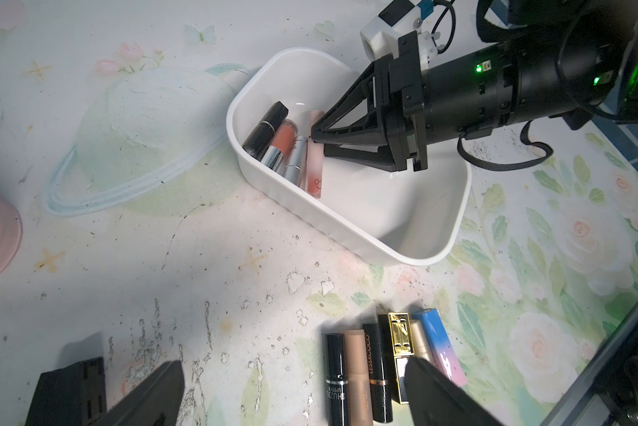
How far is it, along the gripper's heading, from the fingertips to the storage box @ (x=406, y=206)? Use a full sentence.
The remaining forward travel before the fingers are even with the storage box @ (x=406, y=206) is 22.1cm.
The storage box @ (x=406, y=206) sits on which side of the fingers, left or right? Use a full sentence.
Compared with the jaws, the storage box @ (x=406, y=206) is off to the right.
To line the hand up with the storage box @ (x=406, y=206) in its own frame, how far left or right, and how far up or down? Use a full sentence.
To center the storage box @ (x=406, y=206) on the tool axis, the gripper moves 14.5cm right and 2.7cm down.
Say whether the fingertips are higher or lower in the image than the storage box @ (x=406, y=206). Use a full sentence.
In the image, the fingertips appear lower than the storage box @ (x=406, y=206).
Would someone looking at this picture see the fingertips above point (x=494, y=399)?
Yes.
